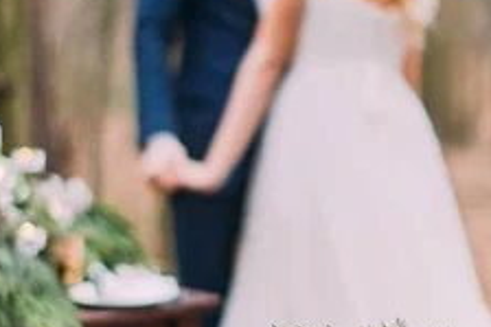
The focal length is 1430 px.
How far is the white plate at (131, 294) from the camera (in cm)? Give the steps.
Opposite edges: (70, 298), (181, 289)
True size ≈ 29.2 cm
Size in the image = √((181 − 70)² + (298 − 289)²) = 111 px
Depth = focal length × true size / size in the image = 1430 × 29.2 / 111 = 376.2 cm
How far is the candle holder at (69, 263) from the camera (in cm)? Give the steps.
Opposite edges: (65, 235), (76, 283)
True size ≈ 13.1 cm
Size in the image = √((76 − 65)² + (283 − 235)²) = 49 px
Depth = focal length × true size / size in the image = 1430 × 13.1 / 49 = 382.3 cm
